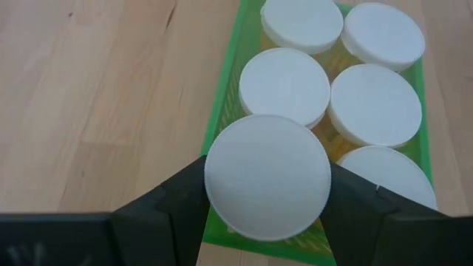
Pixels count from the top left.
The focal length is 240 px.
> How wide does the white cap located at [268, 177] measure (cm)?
4.5 centimeters.
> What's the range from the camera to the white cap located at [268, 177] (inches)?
3.4 inches.
